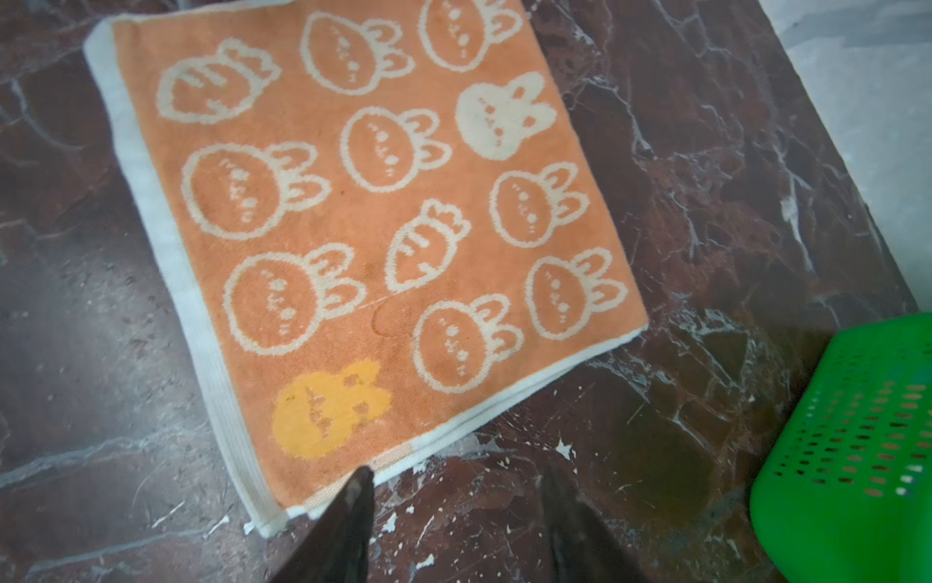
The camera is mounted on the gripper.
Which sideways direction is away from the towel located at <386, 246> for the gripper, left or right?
right
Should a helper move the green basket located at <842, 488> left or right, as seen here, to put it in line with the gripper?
left
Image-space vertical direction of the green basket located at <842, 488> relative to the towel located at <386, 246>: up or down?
down
